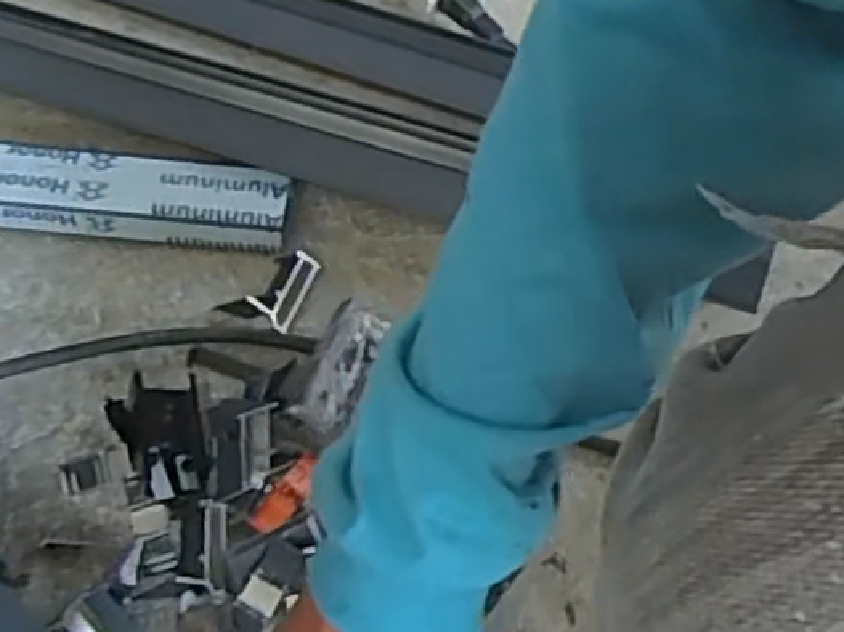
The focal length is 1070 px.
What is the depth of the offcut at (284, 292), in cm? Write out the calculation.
Edge pixels: (318, 261), (263, 319)
Actual span ≈ 4.9 cm
Span in pixels = √((318 − 263)² + (319 − 261)²) = 80 px
Distance from the camera = focal length × actual span / span in pixels = 1070 × 4.9 / 80 = 65.5 cm
